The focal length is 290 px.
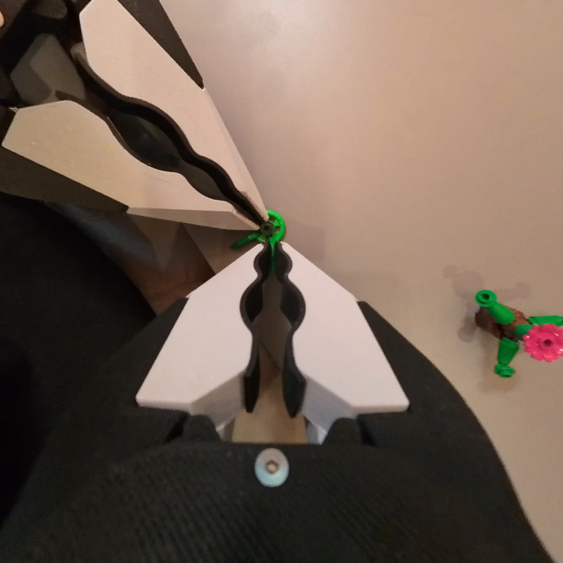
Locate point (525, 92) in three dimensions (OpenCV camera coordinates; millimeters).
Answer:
(113, -89, 133)

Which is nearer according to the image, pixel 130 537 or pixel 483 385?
pixel 130 537

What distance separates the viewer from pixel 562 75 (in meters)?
0.130

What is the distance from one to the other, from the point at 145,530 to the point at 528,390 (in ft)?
0.606

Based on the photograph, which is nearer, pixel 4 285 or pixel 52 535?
pixel 52 535

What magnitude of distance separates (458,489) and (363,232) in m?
0.120

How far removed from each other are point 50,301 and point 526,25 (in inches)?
10.85

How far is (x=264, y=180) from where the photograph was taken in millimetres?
157

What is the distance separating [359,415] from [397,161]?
0.129 meters

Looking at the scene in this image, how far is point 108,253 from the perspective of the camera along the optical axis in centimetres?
19.5

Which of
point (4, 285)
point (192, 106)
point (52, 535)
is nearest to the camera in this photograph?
point (52, 535)

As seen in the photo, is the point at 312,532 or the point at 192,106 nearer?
the point at 312,532

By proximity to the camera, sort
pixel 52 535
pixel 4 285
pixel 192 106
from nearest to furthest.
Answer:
pixel 52 535
pixel 192 106
pixel 4 285

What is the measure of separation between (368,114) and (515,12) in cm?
7.4

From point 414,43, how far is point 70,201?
16.9cm

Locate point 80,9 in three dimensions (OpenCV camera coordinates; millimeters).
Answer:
(-66, -90, 88)

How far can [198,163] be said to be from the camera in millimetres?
122

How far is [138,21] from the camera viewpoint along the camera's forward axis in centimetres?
9.6

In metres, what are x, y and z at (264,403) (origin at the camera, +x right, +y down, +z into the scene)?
(-0.011, 0.075, 0.184)

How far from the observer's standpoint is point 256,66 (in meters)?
0.147

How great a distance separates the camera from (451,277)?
0.495ft

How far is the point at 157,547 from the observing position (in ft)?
0.140

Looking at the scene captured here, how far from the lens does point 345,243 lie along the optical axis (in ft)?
0.512
